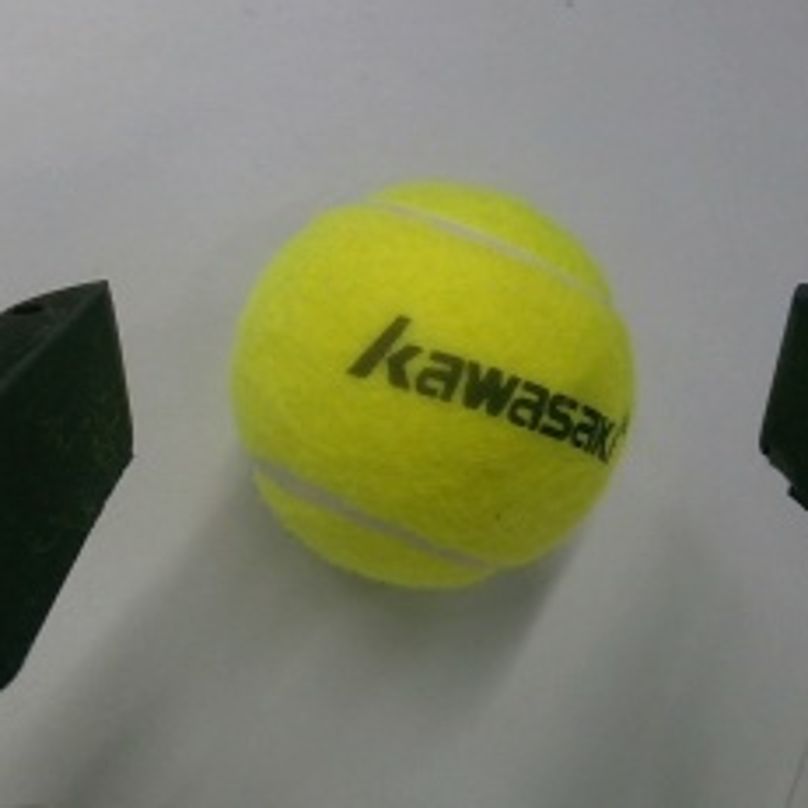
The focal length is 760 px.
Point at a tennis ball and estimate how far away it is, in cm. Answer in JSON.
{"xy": [431, 344], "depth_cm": 9.9}
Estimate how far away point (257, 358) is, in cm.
11.0
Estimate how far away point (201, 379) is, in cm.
15.9
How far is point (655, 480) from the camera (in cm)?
16.9
